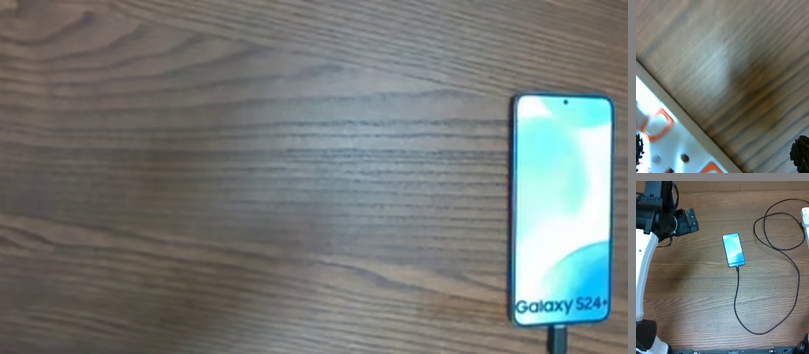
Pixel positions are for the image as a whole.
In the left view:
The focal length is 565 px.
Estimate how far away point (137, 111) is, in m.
0.329
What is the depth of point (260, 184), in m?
0.347
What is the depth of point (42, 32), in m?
0.316
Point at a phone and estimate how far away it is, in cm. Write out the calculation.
Location: (561, 209)
Edges: (559, 324), (563, 97)
Apparent size = sqrt((563 - 559)^2 + (324 - 97)^2) = 227 px
True size ≈ 15.6 cm
Depth = focal length * true size / apparent size = 565 * 15.6 / 227 = 38.8 cm
